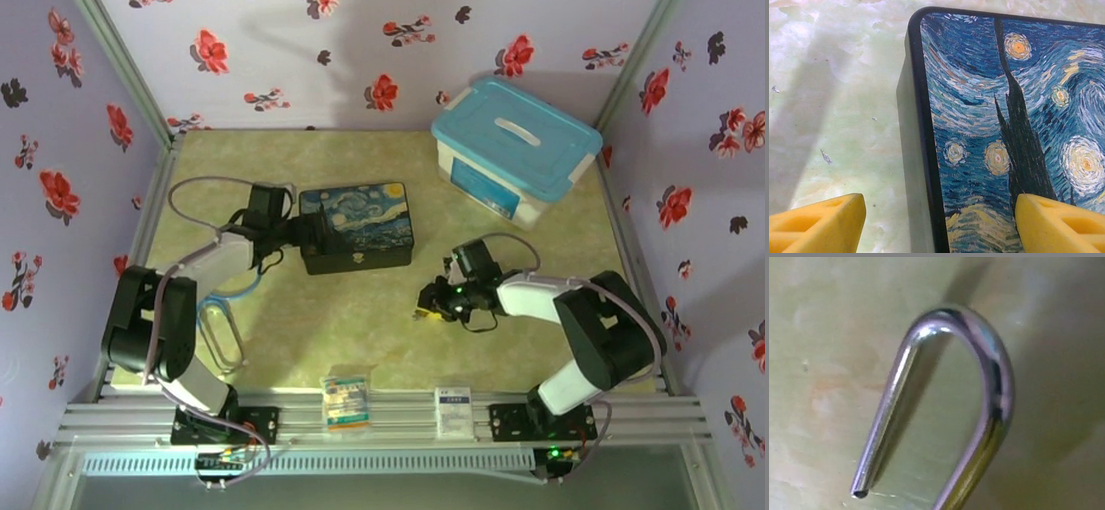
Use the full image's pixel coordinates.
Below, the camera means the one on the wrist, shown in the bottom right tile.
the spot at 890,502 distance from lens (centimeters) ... 9
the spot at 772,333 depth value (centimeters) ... 10
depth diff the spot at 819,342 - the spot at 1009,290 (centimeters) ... 3
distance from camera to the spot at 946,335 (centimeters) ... 7
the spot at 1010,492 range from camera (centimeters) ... 7
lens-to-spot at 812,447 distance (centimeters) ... 10
